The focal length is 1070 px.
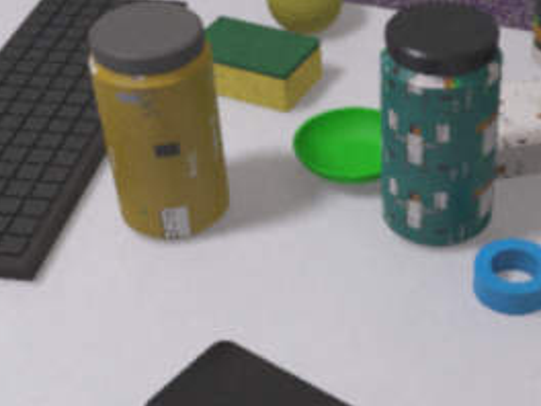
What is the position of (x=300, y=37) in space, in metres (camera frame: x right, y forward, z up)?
(0.025, 0.873, 0.133)

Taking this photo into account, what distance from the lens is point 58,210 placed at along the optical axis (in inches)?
29.78

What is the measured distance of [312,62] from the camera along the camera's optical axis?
867 millimetres

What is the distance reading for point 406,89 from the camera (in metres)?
0.64

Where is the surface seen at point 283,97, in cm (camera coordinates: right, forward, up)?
(1.2, 84.4, 8.2)

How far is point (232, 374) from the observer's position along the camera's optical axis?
0.63m

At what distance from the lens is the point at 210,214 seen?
73.8cm

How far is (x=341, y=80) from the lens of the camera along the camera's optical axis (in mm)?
887

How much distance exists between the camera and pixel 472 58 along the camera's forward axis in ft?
2.05

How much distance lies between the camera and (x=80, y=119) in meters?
0.84
